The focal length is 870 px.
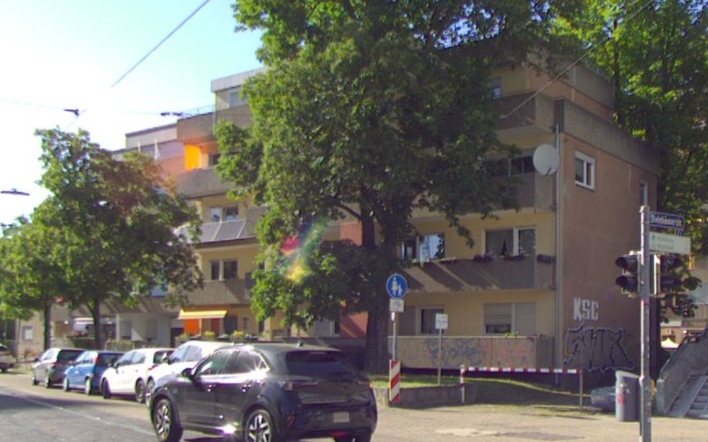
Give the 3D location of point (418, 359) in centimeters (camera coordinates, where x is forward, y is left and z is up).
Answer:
(3235, -243, -503)

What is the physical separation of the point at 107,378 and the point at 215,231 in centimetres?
1773

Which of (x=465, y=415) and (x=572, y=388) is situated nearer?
(x=465, y=415)

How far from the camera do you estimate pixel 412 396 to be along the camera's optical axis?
2184 centimetres

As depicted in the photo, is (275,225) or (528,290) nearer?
(275,225)

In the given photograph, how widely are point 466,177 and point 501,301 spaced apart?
768 cm

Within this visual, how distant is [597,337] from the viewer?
32.2 meters

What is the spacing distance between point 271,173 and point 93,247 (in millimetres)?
11262

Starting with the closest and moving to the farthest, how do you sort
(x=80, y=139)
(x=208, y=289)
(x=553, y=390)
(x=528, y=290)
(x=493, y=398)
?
(x=493, y=398)
(x=553, y=390)
(x=528, y=290)
(x=80, y=139)
(x=208, y=289)

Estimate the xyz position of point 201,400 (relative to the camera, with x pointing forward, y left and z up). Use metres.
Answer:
(12.50, 2.20, -2.50)

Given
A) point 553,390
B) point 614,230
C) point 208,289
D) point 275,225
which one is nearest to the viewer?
point 553,390

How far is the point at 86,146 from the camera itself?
3835cm

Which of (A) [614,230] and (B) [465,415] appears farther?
(A) [614,230]

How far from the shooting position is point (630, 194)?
3545 centimetres

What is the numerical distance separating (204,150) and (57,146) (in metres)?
10.9

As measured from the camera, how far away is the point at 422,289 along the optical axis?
1353 inches

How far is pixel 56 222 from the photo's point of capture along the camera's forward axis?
36257 millimetres

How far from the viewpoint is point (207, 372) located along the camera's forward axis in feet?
41.2

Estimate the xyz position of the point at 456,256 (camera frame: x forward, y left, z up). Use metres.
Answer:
(31.62, -3.76, -1.27)

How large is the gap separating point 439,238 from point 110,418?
20.2m

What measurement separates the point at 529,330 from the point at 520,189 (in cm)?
475

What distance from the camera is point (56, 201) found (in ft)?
122

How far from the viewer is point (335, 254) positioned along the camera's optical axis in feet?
88.5
